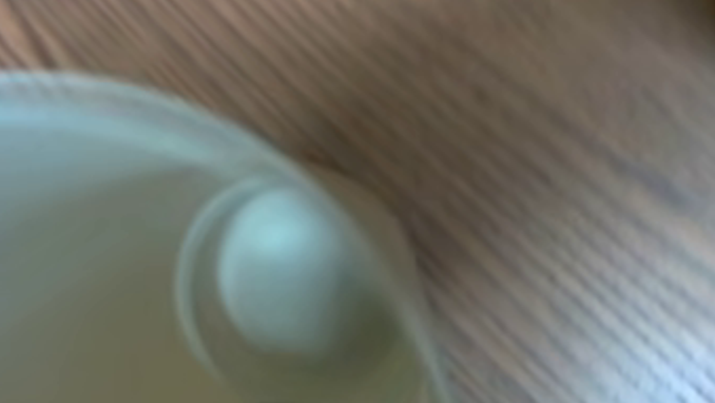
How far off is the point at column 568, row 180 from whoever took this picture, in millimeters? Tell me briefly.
The point at column 568, row 180 sits 235 mm from the camera.

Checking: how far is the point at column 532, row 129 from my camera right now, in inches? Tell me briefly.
The point at column 532, row 129 lies at roughly 9.4 in from the camera.

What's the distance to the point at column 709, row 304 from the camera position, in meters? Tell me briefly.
The range from the camera to the point at column 709, row 304 is 0.221 m.

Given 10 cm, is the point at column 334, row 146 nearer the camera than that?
No

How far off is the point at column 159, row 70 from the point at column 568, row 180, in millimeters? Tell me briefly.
Straight-line distance, the point at column 568, row 180 to the point at column 159, row 70: 160 mm.

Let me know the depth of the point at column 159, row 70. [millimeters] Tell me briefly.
The camera is separated from the point at column 159, row 70 by 271 mm.

